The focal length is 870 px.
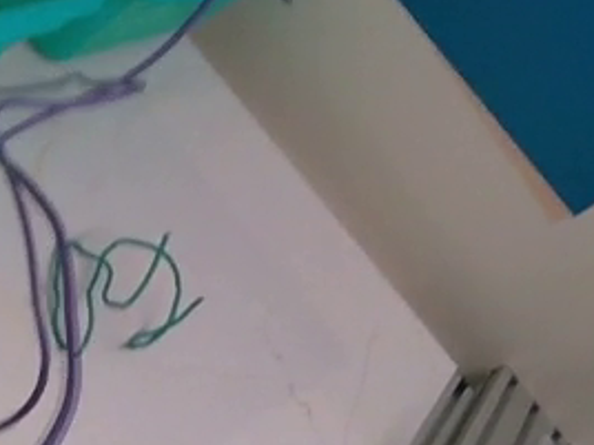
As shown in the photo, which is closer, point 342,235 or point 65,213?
point 65,213

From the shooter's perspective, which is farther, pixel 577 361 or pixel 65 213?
pixel 577 361

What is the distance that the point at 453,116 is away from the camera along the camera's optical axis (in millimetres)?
750

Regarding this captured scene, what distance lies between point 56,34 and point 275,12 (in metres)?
0.258

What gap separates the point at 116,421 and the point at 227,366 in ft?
0.340

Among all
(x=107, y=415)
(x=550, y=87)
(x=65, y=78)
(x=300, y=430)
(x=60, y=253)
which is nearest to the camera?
(x=107, y=415)

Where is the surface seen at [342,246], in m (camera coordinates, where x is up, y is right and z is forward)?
(-0.021, 0.034, 0.719)

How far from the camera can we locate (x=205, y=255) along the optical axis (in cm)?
59.0

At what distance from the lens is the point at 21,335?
442mm

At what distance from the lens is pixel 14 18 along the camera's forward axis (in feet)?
1.368

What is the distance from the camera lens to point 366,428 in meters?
0.605

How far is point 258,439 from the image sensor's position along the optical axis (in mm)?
524

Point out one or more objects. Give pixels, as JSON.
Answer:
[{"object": "purple cable", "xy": [74, 375]}]

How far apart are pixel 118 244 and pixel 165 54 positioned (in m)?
0.218

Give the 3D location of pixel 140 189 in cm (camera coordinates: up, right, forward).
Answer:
(2.2, -10.5, 58.3)

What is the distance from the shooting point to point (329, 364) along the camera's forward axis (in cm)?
61.7

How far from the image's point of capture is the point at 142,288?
20.81 inches

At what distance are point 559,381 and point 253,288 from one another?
32.0cm
